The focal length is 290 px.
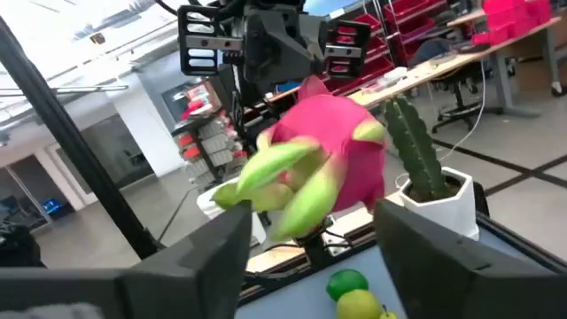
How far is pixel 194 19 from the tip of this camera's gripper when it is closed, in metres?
0.212

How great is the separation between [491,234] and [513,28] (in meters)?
2.601

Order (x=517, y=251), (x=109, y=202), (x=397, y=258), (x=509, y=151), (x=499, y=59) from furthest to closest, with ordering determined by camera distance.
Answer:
(x=499, y=59) → (x=509, y=151) → (x=109, y=202) → (x=517, y=251) → (x=397, y=258)

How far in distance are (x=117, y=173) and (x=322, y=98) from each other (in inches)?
240.09

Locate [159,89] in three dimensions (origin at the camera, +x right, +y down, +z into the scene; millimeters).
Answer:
(-2305, -1338, 5266)

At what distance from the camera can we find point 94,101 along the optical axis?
5.110 meters

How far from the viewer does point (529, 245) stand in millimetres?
529

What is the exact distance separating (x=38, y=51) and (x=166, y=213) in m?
2.650

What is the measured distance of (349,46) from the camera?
294mm

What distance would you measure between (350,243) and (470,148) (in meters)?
2.438

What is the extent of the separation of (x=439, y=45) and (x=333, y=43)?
135.57 inches

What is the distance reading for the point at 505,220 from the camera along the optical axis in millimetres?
1722

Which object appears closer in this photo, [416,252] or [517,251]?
[416,252]

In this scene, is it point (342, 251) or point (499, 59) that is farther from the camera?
point (499, 59)

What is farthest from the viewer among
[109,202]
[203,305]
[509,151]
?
[509,151]

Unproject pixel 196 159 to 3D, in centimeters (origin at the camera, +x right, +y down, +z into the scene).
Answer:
(-83.2, -2.3, 269.3)

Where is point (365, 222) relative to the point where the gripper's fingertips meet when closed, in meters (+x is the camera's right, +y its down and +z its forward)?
(0.218, 0.155, 0.701)

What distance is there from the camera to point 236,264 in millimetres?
84

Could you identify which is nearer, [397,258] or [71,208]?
[397,258]

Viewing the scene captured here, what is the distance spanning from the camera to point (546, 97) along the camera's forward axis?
113.24 inches

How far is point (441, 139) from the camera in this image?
9.874ft

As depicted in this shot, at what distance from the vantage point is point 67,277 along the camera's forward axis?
0.035 meters

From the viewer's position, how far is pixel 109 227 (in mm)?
4791

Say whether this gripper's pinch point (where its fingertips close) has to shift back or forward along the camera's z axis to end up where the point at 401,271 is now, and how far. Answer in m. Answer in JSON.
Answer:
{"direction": "back", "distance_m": 0.024}

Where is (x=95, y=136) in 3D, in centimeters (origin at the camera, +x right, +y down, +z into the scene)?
(-348.8, -45.3, 522.9)

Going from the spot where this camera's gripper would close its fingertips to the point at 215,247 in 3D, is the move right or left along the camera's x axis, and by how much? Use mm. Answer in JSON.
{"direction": "left", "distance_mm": 27}

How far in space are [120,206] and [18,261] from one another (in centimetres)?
22.5
